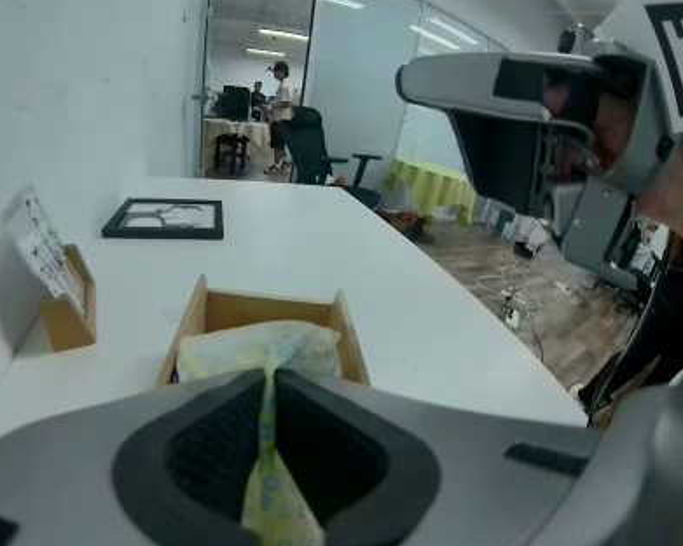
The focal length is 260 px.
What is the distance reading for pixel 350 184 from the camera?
8.018 feet

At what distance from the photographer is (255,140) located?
2.878 m

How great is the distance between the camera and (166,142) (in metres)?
0.767

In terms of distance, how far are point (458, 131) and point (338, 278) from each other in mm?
271

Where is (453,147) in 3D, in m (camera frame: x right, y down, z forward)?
(1.425, -1.476, 3.011)

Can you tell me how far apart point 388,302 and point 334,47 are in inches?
97.54

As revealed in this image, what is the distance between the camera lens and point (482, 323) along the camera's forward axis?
38.3 cm

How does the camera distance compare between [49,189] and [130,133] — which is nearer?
[49,189]

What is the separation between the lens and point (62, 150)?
0.176 meters

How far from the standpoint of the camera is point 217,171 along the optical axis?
9.631ft

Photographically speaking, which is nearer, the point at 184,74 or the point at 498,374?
the point at 498,374

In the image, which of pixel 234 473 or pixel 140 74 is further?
pixel 140 74

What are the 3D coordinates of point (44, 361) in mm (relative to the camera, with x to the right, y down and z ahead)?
(-254, 93, 136)

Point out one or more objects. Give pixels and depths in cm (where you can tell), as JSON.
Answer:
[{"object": "open wooden box", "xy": [268, 311], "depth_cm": 21.3}, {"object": "white worktop", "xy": [439, 307], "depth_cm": 38.8}, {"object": "small card holder", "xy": [70, 325], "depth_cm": 15.1}, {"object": "yellow-patterned tissue", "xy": [282, 524]}]

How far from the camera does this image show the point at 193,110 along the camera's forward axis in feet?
4.310

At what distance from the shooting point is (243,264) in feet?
1.153

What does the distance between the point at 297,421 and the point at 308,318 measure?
0.429 feet
